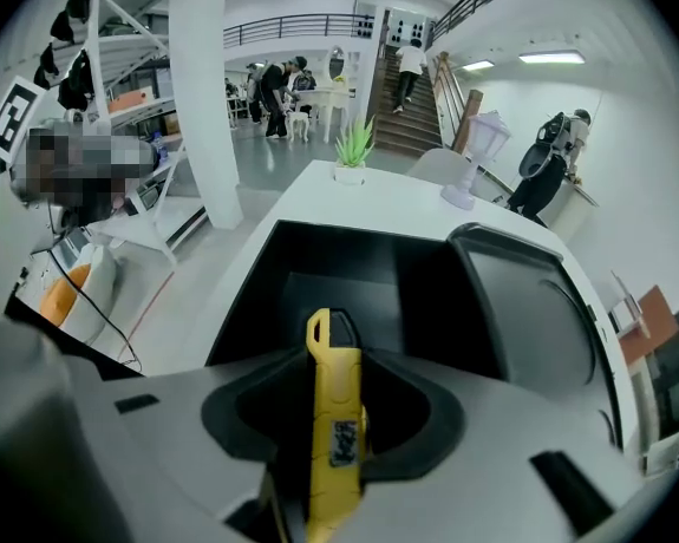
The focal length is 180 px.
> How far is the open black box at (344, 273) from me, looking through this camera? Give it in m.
0.152 m
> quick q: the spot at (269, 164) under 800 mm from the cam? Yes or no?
no
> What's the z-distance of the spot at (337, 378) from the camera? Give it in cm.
9.7 cm
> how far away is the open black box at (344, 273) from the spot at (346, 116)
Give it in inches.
124.1 in
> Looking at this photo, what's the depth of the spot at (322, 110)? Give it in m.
2.159 m
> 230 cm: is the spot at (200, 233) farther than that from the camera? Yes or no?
no
